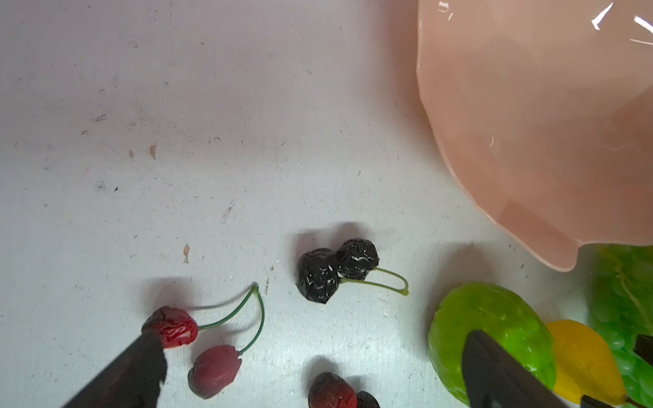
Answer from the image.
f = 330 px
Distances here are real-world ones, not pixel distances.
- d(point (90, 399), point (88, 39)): 0.200 m
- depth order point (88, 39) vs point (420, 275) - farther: Point (420, 275)
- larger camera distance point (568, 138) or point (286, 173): Point (568, 138)
